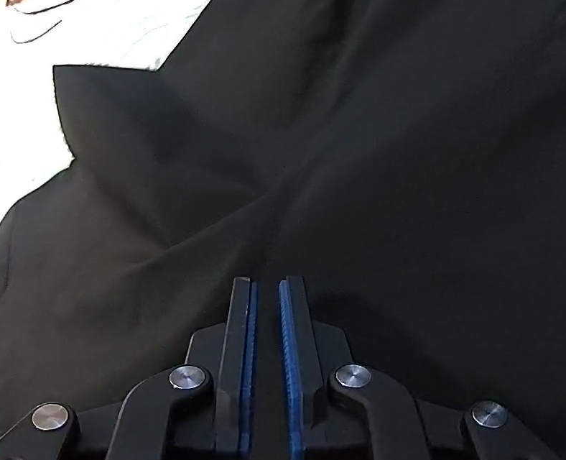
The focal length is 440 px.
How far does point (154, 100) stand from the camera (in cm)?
20.2

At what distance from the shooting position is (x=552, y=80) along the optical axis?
0.10 metres

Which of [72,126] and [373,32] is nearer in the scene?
[373,32]

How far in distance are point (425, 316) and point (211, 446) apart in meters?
0.06

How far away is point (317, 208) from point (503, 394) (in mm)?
75

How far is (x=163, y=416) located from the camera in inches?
2.72

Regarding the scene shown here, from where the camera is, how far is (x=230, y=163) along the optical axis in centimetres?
16.7

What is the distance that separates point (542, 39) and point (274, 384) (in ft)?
0.42

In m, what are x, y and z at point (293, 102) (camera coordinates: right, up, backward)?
(0.004, 0.048, -0.162)

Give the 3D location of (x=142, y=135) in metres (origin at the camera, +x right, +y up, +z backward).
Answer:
(-0.061, 0.040, -0.183)

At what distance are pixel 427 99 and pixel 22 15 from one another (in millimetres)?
605

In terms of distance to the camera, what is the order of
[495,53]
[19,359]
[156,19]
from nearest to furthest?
[495,53] < [19,359] < [156,19]

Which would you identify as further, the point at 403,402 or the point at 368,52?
the point at 368,52

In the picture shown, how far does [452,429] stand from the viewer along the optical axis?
7.2cm

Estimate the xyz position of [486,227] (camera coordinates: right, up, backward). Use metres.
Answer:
(0.051, 0.000, -0.104)

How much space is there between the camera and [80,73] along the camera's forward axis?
0.22 meters

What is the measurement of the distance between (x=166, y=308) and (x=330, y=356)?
0.280ft

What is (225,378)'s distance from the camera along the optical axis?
3.29 inches

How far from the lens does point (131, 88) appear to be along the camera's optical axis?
0.21 metres

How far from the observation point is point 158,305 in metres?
0.16

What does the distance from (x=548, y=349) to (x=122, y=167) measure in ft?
0.56

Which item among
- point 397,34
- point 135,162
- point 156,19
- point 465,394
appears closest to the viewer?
point 465,394
